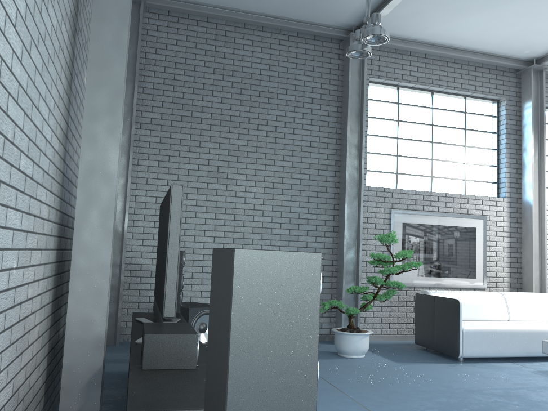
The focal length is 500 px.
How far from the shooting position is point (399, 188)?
274 inches

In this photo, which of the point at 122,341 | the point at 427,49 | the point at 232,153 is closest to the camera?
the point at 122,341

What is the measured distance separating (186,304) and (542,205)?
16.8 ft

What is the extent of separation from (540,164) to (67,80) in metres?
6.57

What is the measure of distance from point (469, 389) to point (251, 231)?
301 centimetres

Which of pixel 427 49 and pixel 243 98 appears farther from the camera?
pixel 427 49

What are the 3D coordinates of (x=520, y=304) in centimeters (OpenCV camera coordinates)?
(305, 122, 616)

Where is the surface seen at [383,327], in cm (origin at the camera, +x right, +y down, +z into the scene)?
(142, 159, 649)

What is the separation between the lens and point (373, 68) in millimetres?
6778

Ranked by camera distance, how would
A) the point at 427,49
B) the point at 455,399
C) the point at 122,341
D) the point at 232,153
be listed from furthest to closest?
the point at 427,49
the point at 232,153
the point at 122,341
the point at 455,399

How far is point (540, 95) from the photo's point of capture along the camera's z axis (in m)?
7.20

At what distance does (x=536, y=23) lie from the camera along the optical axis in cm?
610

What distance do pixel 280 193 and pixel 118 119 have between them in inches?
143

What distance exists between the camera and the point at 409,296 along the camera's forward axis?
663cm

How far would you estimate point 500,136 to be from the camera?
738 centimetres

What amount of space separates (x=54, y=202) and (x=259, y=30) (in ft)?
14.7

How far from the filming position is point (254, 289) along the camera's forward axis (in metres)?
1.19

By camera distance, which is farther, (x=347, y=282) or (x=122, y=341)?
(x=347, y=282)

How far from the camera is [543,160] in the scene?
7.05m

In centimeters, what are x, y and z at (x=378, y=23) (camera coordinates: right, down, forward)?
(100, -174, 478)

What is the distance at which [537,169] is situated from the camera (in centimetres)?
710

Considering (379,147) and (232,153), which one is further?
(379,147)

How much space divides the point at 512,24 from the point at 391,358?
14.1 feet
